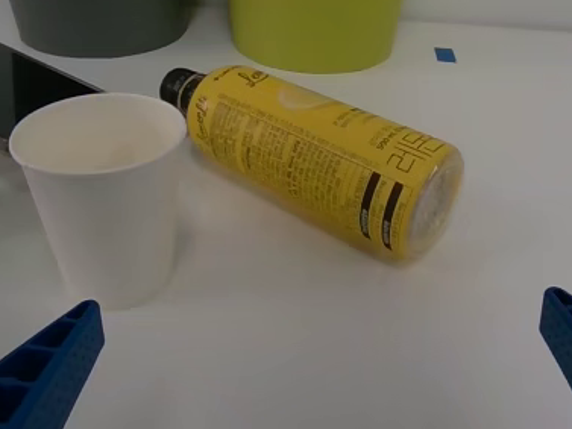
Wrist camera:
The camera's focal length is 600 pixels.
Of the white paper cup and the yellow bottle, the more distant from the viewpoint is the yellow bottle.
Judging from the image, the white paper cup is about 3.9 in long.
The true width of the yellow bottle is 2.6 in.
